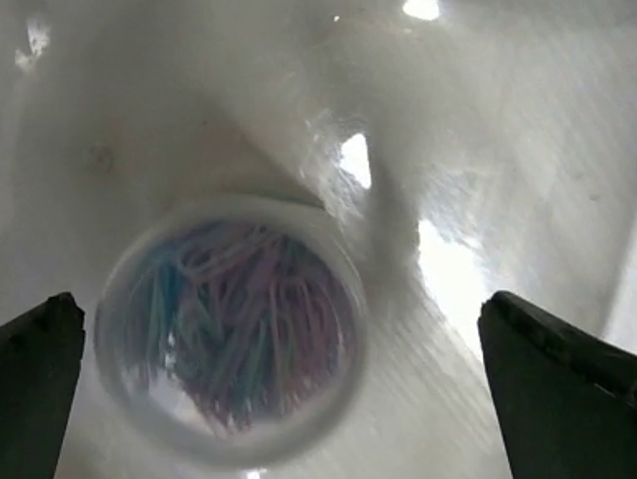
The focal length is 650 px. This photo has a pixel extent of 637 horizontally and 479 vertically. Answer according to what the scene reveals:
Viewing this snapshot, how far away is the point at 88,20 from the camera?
174 millimetres

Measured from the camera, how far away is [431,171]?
0.191 metres

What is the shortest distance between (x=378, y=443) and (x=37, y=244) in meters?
0.119

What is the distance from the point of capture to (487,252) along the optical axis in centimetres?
19.8

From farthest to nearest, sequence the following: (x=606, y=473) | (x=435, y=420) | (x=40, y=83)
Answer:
1. (x=435, y=420)
2. (x=40, y=83)
3. (x=606, y=473)

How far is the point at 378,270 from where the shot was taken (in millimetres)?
196

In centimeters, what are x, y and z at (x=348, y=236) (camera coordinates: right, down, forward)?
(0.9, -0.1, 19.3)

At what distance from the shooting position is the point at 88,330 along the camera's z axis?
192 mm

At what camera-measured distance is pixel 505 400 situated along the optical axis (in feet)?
0.445

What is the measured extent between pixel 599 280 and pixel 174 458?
0.462 ft

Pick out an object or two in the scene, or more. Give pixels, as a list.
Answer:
- paper-clip tub [232, 330]

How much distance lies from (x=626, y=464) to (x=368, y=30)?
5.17 inches

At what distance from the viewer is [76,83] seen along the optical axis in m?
0.178

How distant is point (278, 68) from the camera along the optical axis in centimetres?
18.2

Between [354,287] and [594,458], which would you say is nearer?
[594,458]

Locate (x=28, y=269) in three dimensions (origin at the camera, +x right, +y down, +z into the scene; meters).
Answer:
(-0.085, 0.009, 0.186)

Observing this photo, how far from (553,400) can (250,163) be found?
107 mm

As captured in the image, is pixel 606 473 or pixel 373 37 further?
pixel 373 37
